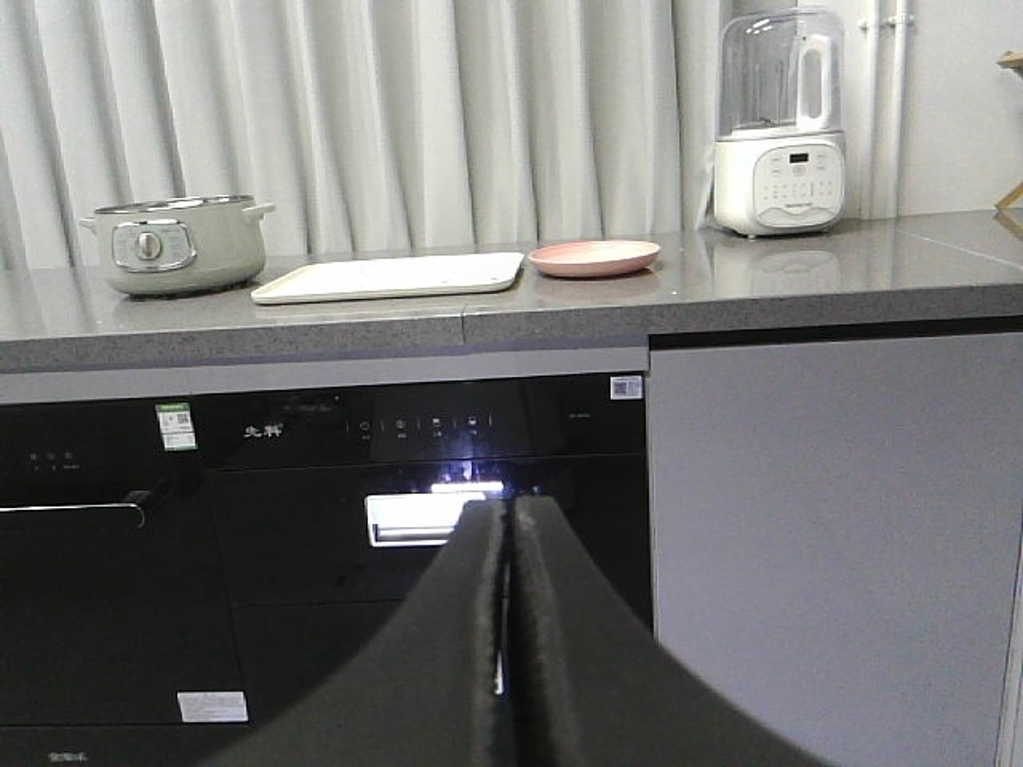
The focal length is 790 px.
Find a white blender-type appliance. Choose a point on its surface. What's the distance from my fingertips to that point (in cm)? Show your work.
Where the fingertips would meet: at (510, 556), depth ≈ 12.0 cm
White blender-type appliance: at (779, 151), depth ≈ 130.1 cm
Forward = object depth - fingertip depth = 130.1 - 12.0 = 118.1 cm
Right of the fingertips ≈ 44.2 cm
Down from the fingertips ≈ -37.2 cm
Straight-line distance = sqrt(forward^2 + right^2 + down^2) = sqrt(118.1^2 + 44.2^2 + (-37.2)^2) = 131.5 cm
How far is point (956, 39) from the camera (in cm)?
142.4
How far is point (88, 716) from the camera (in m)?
1.20
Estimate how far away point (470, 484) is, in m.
1.05
